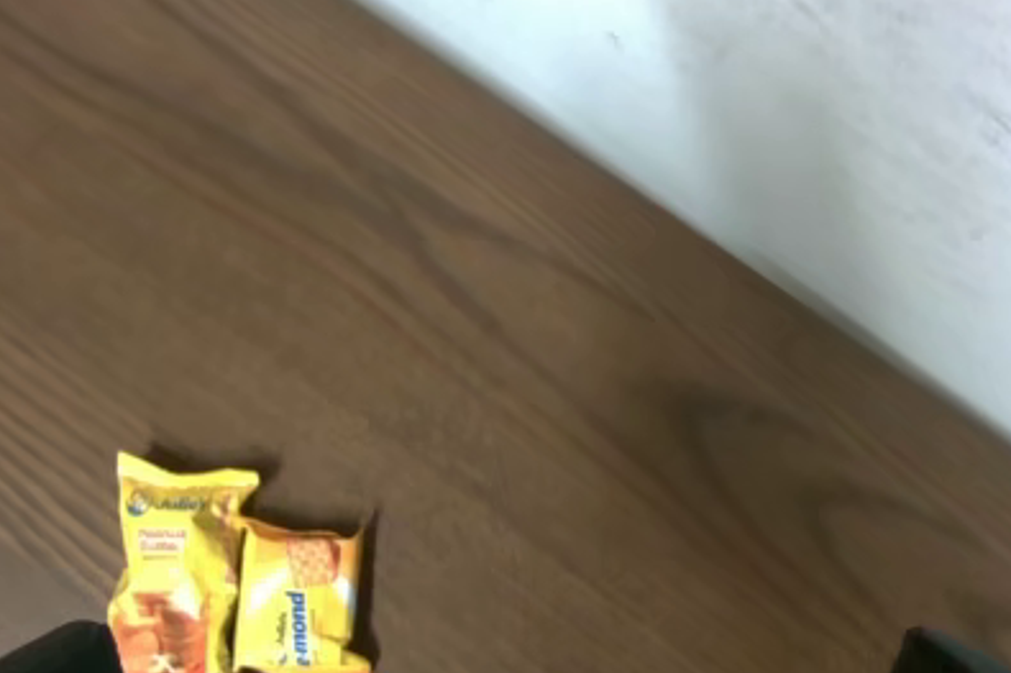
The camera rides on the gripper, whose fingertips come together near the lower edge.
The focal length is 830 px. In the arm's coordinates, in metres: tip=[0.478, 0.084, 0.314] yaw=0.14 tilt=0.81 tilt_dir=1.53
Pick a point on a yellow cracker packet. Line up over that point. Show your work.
Yellow cracker packet: at (170, 615)
Spot straight below the gripper: (372, 665)
Gap right in the image ≈ -0.090 m
Gap up in the image ≈ 0.020 m
Image right, in the arm's axes = (cos(yaw), sin(yaw)) = (cos(0.14), sin(0.14)) = (0.990, 0.140)
Image up, in the arm's axes = (-sin(yaw), cos(yaw)) = (-0.140, 0.990)
Move = gap right × image right + gap up × image up = -0.090 × (0.990, 0.140) + 0.020 × (-0.140, 0.990) = (-0.092, 0.007) m
New position = tip + move = (0.478, 0.084) + (-0.092, 0.007) = (0.386, 0.091) m
Distance to move = √((-0.092)² + 0.007²) = 0.092 m
Already lined up (within 0.02 m)? 0.092 ≥ 0.02, so no
